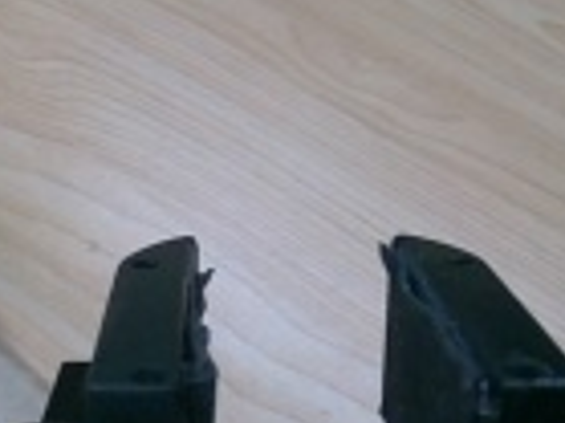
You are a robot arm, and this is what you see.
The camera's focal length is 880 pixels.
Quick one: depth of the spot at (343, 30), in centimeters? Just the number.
33.8

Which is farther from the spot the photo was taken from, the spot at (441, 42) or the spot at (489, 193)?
spot at (441, 42)

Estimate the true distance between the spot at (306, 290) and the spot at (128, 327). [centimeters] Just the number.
18.2

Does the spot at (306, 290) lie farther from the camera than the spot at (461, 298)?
yes

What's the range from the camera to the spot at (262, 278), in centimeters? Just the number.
26.8

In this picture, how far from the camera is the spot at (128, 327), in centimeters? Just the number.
8.4

